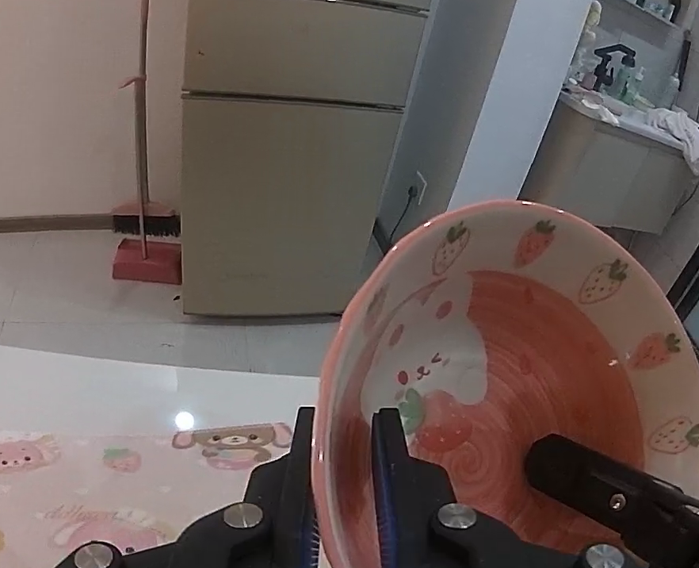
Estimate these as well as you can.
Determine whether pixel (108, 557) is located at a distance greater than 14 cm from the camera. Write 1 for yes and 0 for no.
0
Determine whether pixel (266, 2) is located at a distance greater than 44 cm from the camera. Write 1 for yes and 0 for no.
1
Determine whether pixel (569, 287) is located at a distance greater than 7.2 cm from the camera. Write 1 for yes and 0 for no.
1
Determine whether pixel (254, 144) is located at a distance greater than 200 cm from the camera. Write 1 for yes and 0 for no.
0
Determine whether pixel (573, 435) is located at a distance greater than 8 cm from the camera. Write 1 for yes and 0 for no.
1
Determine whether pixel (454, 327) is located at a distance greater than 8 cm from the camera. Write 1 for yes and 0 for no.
1
